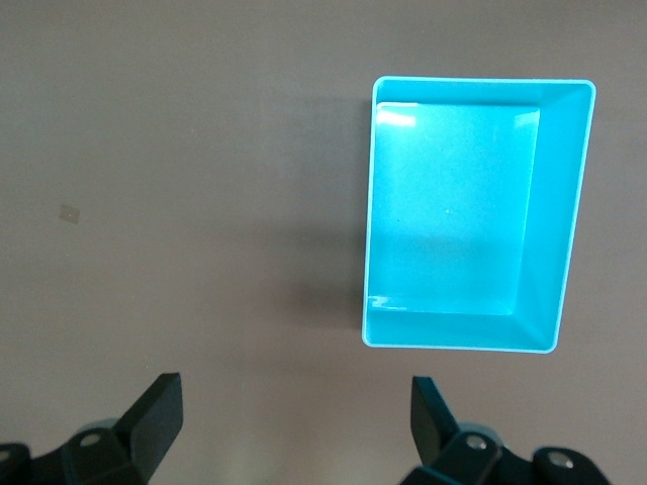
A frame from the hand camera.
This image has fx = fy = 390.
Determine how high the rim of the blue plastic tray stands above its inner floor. 10 centimetres
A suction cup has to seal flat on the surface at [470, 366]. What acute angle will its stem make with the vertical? 0°
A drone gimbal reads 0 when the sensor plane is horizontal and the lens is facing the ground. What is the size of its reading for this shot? 11°
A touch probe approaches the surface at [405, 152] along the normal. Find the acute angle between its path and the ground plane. 90°
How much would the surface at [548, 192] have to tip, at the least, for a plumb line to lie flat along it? 3°
